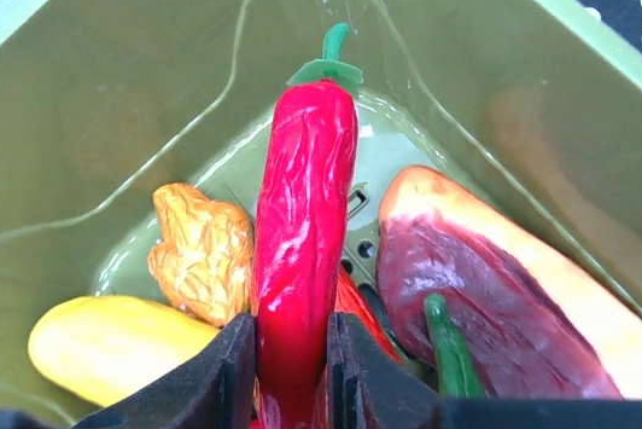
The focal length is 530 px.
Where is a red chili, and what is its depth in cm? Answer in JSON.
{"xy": [311, 148], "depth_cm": 13.7}
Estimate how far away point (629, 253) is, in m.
0.212
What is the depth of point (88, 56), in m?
0.211
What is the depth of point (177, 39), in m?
0.232
